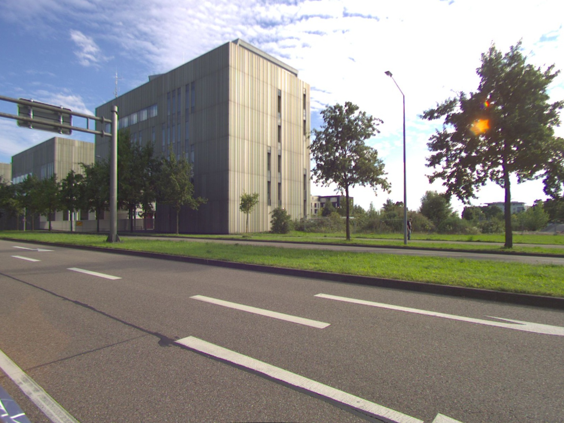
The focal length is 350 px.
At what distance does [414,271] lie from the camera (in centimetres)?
797

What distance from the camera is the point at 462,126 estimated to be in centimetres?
1963

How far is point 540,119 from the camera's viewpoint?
1717 cm

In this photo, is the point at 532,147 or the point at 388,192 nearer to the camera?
the point at 532,147

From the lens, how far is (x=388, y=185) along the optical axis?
2370cm

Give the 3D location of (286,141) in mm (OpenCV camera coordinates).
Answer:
(600, -10108, 52393)

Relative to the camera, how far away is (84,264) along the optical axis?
11.2m

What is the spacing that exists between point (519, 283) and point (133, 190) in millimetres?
42495

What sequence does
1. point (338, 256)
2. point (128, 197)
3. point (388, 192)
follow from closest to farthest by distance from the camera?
point (338, 256) < point (388, 192) < point (128, 197)

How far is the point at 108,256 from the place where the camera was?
13699mm

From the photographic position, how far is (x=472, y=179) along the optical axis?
862 inches

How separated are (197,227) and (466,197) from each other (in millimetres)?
33356

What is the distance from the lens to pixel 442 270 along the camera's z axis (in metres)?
7.95

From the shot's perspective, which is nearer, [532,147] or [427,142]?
[532,147]

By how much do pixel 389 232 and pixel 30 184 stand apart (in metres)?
68.2

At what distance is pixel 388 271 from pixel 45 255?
46.7 ft

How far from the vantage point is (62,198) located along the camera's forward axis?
184 feet

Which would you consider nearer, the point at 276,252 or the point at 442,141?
the point at 276,252

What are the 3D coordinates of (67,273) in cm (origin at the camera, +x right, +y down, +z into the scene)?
(-588, 165, 943)

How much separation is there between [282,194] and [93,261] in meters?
39.8

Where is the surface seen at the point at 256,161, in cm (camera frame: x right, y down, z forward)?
(-352, -656, 4705)

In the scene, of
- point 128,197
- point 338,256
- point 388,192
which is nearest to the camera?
point 338,256

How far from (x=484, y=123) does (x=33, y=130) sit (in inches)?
862
